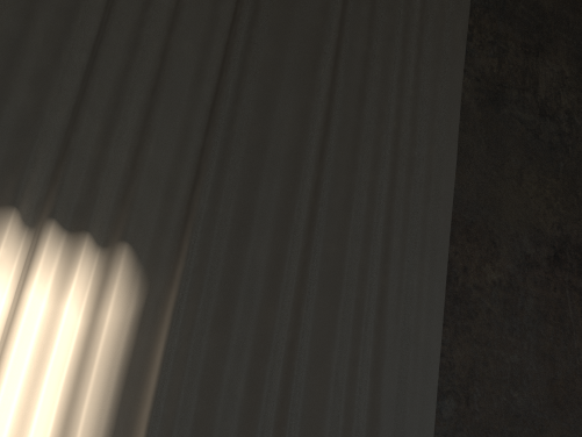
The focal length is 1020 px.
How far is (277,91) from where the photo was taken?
656 cm

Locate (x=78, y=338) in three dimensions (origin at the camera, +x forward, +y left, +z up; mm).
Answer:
(5274, 1078, -615)

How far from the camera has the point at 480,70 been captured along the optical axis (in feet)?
25.0

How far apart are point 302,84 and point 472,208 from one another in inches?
54.9

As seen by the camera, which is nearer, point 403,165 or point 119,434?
point 119,434

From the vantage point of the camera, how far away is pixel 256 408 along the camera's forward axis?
17.5 ft

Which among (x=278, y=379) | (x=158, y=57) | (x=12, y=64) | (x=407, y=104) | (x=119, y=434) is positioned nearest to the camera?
(x=119, y=434)

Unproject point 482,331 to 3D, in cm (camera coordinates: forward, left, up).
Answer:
(638, -121, -71)

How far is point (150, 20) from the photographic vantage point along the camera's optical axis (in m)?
6.45

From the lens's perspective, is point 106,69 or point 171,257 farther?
point 106,69

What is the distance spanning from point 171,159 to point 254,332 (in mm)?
1145

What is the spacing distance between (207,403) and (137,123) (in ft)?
5.76

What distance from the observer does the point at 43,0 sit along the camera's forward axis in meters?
6.25

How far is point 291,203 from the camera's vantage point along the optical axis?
241 inches

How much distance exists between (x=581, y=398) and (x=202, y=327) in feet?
8.40

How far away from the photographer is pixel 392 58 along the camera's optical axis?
7.06 meters

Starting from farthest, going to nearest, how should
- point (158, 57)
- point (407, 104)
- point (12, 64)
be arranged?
point (407, 104) → point (158, 57) → point (12, 64)

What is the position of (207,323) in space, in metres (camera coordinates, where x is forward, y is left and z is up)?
(5.56, 0.45, -0.57)

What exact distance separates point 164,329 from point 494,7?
13.5 feet

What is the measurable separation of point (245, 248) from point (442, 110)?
6.42 feet

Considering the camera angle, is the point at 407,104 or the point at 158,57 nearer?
the point at 158,57

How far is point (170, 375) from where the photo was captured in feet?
17.5

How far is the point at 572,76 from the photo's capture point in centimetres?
799
